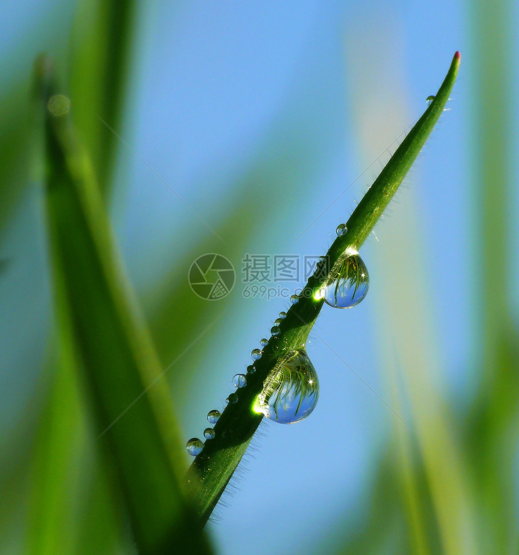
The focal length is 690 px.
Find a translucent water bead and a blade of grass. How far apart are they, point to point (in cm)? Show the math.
Translucent water bead: at (289, 390), depth ≈ 4.0 cm
Blade of grass: at (303, 320), depth ≈ 3.2 cm
Gap across the image ≈ 0.5 cm
Depth gap = 4.0 - 3.2 = 0.8 cm
Total distance = √(gap across the image² + depth gap²) = √(0.5² + 0.8²) = 0.9 cm
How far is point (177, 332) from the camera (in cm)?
5.3
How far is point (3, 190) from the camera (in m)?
0.052
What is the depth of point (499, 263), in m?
0.059
